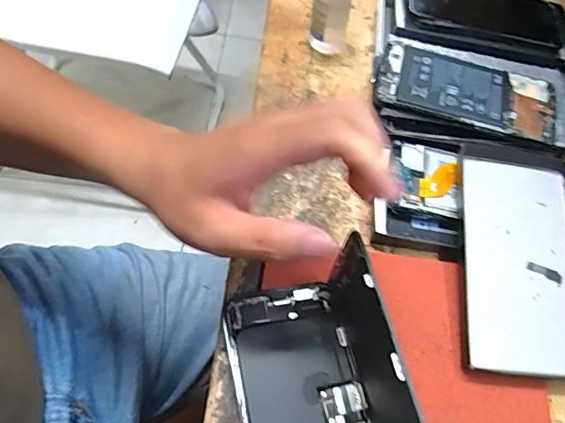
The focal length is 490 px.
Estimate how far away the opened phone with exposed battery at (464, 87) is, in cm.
44.0
